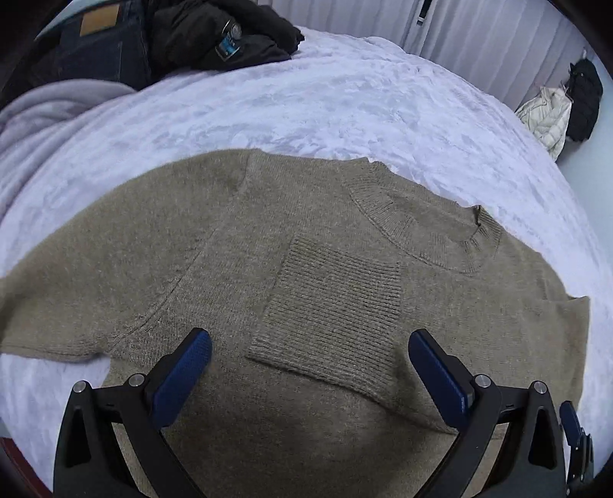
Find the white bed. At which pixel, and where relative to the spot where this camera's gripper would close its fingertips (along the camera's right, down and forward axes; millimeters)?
[345,107], offset (49, -240, 132)

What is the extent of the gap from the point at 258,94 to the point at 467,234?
1.049ft

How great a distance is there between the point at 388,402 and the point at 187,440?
111 millimetres

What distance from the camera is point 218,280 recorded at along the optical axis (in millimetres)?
131

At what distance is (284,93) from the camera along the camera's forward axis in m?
0.272

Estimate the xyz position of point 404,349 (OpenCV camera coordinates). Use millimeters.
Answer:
(58, 53, 128)

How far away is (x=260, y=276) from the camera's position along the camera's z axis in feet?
0.447

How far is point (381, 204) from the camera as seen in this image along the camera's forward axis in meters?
0.180

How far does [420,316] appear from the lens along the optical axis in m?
0.141

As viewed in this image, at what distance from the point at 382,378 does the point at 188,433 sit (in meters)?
0.111

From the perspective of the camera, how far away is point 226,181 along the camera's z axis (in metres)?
0.164

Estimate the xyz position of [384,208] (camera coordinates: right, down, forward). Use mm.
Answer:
(60, -43, 178)

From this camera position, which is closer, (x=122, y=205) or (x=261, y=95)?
(x=122, y=205)

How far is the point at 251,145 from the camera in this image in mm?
205

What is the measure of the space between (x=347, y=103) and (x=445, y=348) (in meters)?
0.311

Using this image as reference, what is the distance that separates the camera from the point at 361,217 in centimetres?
17.0

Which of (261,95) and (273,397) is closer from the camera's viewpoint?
(273,397)

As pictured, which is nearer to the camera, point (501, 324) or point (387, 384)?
point (387, 384)

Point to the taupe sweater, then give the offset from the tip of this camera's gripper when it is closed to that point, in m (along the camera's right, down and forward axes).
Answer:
[306,276], offset (-0.001, -0.026, 0.011)
